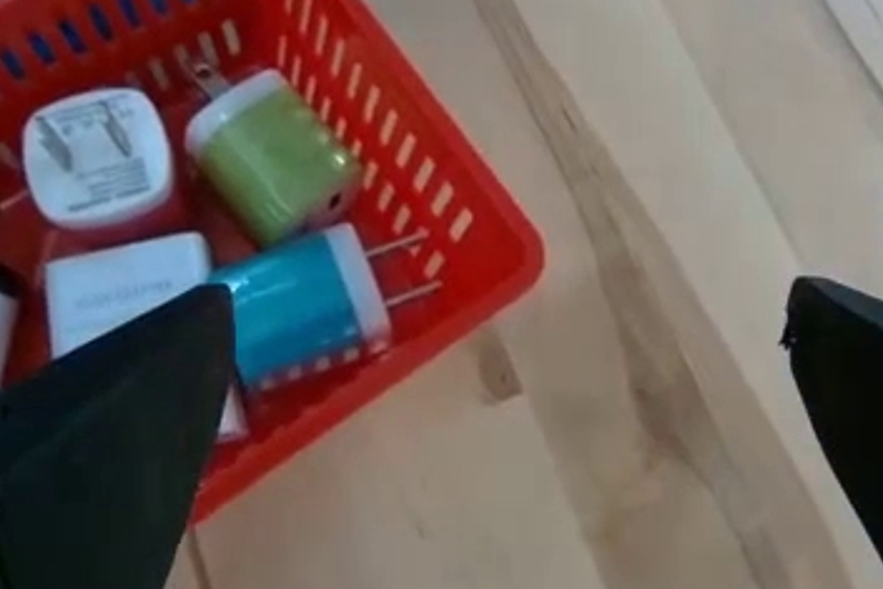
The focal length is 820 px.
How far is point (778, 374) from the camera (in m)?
0.221
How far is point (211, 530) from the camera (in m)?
0.190
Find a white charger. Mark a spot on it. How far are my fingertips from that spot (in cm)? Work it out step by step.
Where the fingertips would meet: pixel (534, 331), depth ≈ 10.9 cm
White charger: pixel (96, 151), depth ≈ 18.0 cm
Ahead = object depth - fingertip depth = 18.0 - 10.9 = 7.1 cm
Right of the fingertips ≈ -9.0 cm
Down from the fingertips ≈ -2.8 cm
Total distance = sqrt(ahead^2 + right^2 + down^2) = sqrt(7.1^2 + (-9.0)^2 + (-2.8)^2) = 11.8 cm
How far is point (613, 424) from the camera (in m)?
0.210
